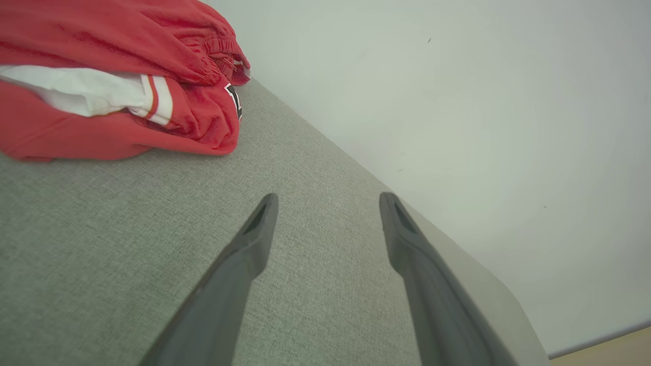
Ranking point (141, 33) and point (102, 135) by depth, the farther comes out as point (141, 33).
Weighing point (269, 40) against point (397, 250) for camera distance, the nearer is point (397, 250).
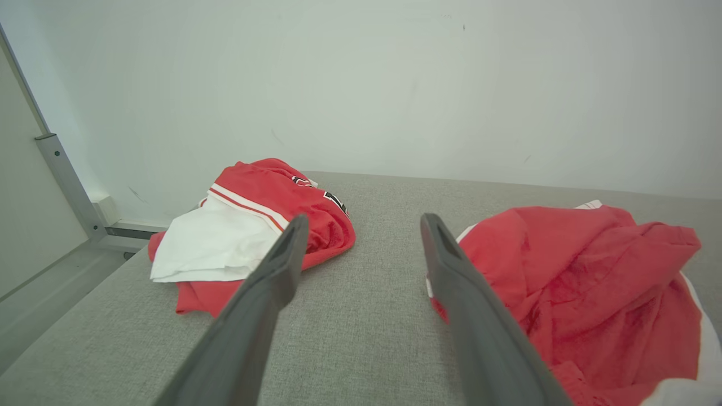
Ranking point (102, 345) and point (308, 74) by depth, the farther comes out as point (308, 74).
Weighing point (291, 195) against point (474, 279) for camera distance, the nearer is point (474, 279).
